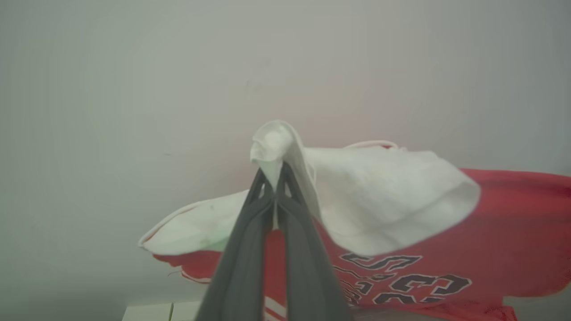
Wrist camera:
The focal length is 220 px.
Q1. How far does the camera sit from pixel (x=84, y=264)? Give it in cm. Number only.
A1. 36.3

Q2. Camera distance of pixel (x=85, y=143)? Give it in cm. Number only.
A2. 28.9

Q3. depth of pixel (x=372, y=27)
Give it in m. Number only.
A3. 0.259

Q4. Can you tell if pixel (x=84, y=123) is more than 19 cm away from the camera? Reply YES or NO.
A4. YES

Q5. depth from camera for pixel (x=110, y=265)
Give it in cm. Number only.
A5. 37.4

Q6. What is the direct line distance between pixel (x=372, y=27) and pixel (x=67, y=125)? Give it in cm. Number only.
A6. 40.8

